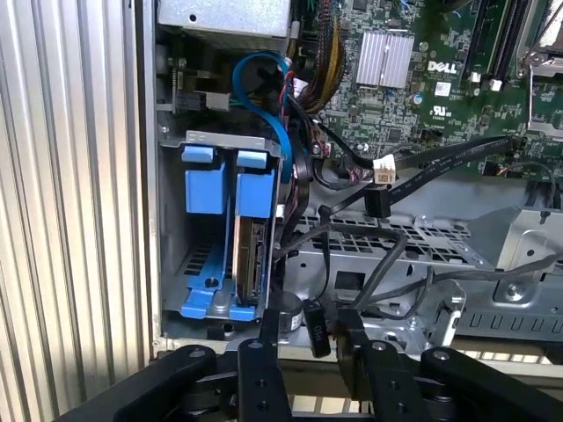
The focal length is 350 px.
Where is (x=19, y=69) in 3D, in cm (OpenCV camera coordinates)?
(-24.5, -13.5, 32.1)

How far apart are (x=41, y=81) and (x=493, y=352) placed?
0.487 meters

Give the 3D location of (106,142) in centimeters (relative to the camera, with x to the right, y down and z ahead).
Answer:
(-17.4, -7.2, 34.4)

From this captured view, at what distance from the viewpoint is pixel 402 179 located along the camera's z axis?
0.350 meters

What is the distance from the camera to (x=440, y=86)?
12.19 inches

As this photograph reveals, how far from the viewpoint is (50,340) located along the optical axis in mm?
421

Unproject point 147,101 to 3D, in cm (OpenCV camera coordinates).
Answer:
(-6.8, -5.7, 17.3)

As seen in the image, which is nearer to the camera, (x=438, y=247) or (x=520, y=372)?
(x=520, y=372)

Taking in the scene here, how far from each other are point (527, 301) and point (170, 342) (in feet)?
0.962

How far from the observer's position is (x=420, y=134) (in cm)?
32.6

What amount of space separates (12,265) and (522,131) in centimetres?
55.3

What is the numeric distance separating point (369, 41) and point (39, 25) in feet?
0.967

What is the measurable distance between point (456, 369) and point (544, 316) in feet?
0.897

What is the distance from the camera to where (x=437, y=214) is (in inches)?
14.49

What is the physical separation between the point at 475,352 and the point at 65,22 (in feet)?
1.550

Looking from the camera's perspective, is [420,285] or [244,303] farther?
[420,285]

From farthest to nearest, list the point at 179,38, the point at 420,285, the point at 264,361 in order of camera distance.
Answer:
the point at 420,285 → the point at 179,38 → the point at 264,361

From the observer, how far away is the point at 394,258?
10.66 inches

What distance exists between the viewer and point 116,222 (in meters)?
0.374

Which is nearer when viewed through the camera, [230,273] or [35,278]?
[230,273]

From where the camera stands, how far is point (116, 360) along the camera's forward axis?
431 mm

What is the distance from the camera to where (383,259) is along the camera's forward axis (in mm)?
278

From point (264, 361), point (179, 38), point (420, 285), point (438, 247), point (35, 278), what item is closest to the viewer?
point (264, 361)
